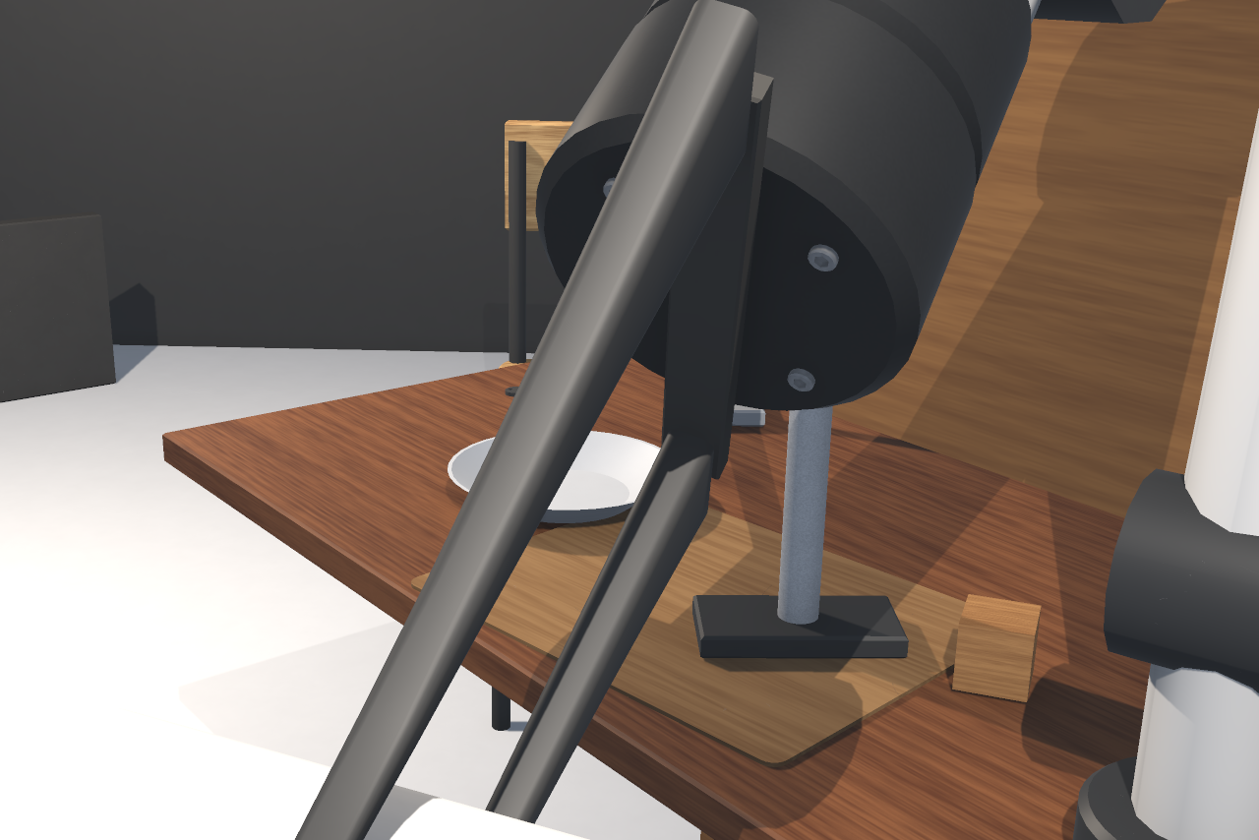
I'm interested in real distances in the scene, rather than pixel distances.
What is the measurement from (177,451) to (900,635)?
26.01 inches

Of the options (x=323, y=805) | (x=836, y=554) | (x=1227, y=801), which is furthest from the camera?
(x=836, y=554)

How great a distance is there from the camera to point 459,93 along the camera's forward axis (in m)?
3.968

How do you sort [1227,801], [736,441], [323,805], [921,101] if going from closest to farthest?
[323,805]
[921,101]
[1227,801]
[736,441]

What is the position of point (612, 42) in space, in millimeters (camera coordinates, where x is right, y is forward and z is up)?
(-45, 3929, 990)

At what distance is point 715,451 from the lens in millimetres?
294

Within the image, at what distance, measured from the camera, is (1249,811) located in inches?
25.97

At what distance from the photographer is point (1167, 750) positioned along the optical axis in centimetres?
67.0

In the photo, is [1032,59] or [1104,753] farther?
[1032,59]

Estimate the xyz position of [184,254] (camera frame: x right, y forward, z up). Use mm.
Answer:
(-1219, 4100, 454)

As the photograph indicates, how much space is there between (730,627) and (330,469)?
431mm

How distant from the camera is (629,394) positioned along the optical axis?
141.8 centimetres

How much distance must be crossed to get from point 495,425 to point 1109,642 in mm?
740

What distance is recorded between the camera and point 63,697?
7.540ft

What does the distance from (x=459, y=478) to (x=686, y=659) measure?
0.294 m

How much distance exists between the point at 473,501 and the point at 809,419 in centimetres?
70.7

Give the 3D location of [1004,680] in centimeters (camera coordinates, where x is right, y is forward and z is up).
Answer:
(21.6, 86.3, -15.0)

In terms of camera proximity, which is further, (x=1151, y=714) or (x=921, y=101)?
(x=1151, y=714)

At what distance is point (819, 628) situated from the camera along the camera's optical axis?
914 mm

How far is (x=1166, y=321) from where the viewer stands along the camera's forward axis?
125.6 cm

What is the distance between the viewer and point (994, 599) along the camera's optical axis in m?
0.894

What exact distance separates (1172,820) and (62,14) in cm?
386.0
